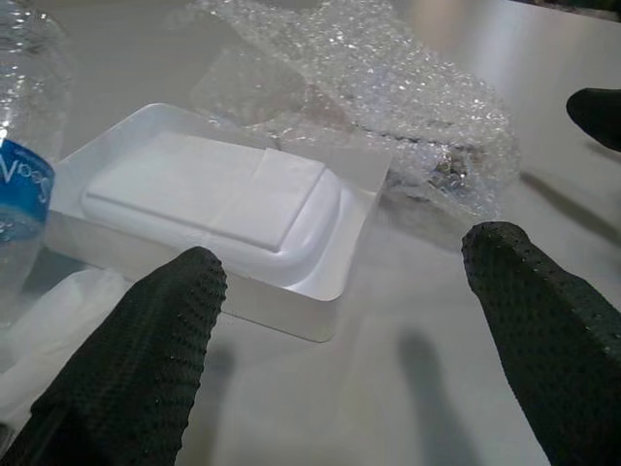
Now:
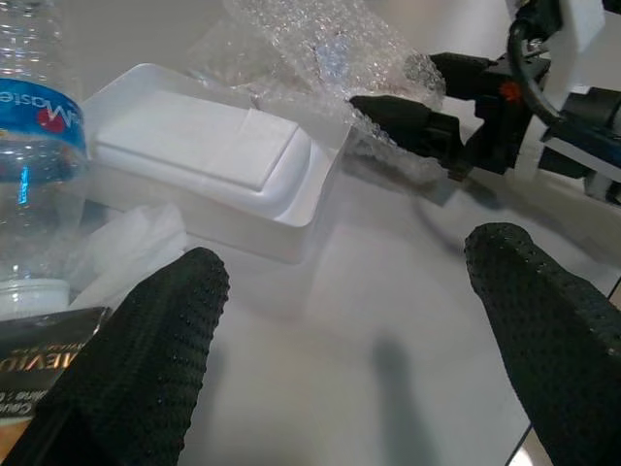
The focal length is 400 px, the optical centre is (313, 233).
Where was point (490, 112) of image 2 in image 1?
moved
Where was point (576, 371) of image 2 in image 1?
on the gripper
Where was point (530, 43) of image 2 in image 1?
moved
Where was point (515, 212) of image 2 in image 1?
hidden
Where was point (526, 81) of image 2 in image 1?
moved
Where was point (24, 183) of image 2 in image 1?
out of view
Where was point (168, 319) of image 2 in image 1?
on the gripper
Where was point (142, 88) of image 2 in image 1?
[144, 131]
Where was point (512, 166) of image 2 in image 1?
moved
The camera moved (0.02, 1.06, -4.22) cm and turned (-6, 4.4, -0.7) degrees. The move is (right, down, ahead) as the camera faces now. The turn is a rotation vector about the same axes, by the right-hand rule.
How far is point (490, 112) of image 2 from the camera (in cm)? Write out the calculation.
In image 1: it moved, so can't triangulate
Estimated depth ≈ 21.3 cm
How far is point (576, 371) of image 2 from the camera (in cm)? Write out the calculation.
In image 1: it moves with the camera, so can't triangulate
Estimated depth ≈ 6.3 cm
